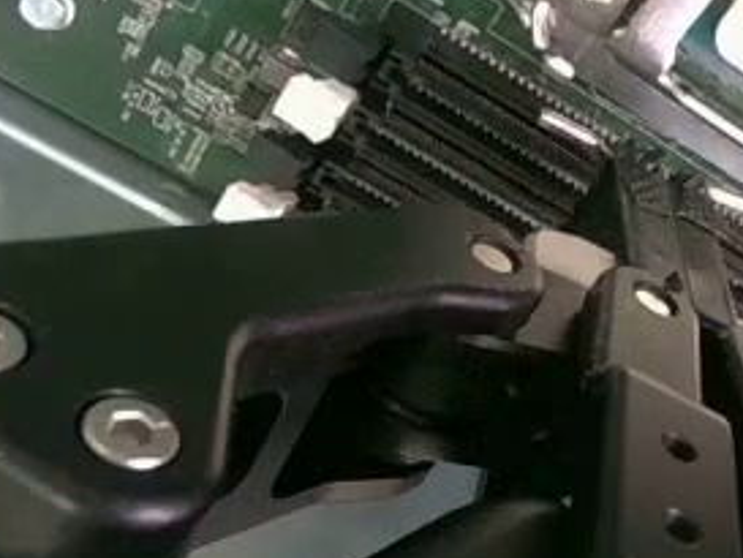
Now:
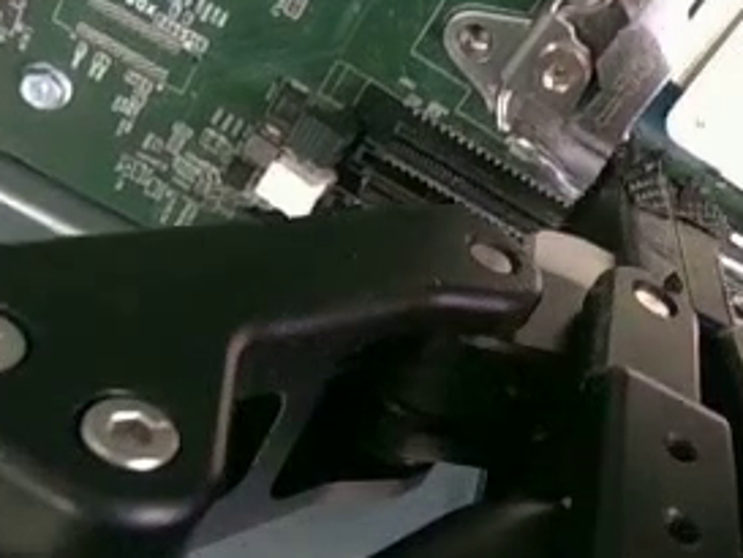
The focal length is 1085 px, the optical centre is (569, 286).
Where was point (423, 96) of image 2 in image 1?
[451, 14]
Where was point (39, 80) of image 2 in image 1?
out of view
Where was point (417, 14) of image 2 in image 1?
out of view
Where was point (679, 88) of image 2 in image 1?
out of view
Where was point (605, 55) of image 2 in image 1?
out of view
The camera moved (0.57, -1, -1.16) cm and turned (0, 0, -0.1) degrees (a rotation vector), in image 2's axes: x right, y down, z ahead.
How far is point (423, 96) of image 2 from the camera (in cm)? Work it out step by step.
In image 1: (451, 14)
Lens distortion: small
Without the rotation = (451, 14) rotated by (0, 0, 0.1) degrees = (451, 14)
Shift in y = 14 − 96 = -82 px
Pixels from centre = 14 − 286 = -272 px
Depth = (focal length × move down − pixels from centre × move ahead) / shift = (1085 × (-1) − (-272) × (-1.16)) / (-82) = (-1085 − 315.52) / (-82) = -1400.52 / (-82) = 17.1 cm
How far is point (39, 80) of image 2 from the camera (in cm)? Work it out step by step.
In image 1: out of view, so can't triangulate
Estimated depth ≈ 16.8 cm
